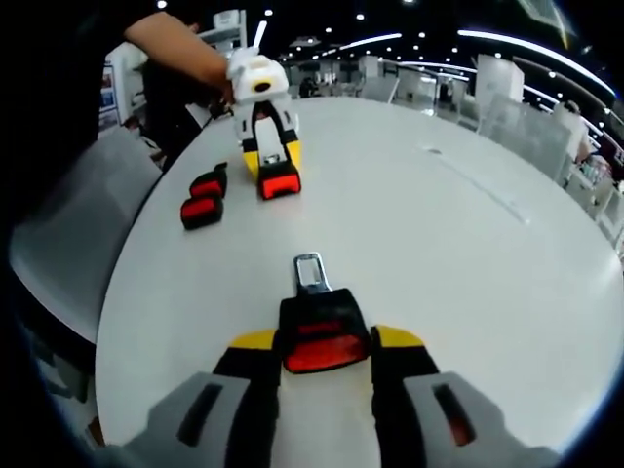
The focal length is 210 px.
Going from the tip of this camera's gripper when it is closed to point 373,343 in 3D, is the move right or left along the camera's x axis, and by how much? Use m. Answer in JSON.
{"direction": "right", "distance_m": 0.024}

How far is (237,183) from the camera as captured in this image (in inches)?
11.49

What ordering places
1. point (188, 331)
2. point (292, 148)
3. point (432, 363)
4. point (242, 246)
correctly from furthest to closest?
1. point (292, 148)
2. point (242, 246)
3. point (188, 331)
4. point (432, 363)

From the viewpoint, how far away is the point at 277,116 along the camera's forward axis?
266 mm

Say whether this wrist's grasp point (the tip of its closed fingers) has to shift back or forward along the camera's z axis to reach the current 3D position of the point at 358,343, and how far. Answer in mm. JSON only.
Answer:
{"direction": "back", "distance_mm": 26}

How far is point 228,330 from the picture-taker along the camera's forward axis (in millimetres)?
129

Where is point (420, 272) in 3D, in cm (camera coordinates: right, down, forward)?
(8.6, 2.8, 15.8)

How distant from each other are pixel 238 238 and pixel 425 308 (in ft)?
0.60

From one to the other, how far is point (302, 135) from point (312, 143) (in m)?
0.09

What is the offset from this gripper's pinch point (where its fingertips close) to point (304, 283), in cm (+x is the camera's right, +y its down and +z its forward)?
(-1.5, -2.8, 2.9)

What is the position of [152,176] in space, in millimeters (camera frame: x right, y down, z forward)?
(-401, -149, 359)

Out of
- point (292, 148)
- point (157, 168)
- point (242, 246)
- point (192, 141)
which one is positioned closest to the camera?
point (242, 246)

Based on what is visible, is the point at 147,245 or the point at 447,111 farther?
the point at 447,111

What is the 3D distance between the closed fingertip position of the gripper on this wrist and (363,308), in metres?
0.03

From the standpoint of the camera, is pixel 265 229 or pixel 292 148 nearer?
pixel 265 229

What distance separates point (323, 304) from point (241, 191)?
216 mm

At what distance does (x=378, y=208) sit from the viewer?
0.23 meters

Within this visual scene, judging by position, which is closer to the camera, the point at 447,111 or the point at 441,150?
the point at 441,150

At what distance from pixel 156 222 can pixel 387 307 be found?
31.9 cm

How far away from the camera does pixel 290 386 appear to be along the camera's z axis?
10.1 cm

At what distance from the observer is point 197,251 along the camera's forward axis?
0.623ft

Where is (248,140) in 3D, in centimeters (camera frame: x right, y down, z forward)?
(-10.1, -14.0, 25.8)

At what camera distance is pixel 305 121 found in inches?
24.18

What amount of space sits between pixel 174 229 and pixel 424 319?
29.1 cm

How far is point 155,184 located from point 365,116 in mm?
715

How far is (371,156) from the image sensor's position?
346mm

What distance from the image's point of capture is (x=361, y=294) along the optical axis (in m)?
0.15
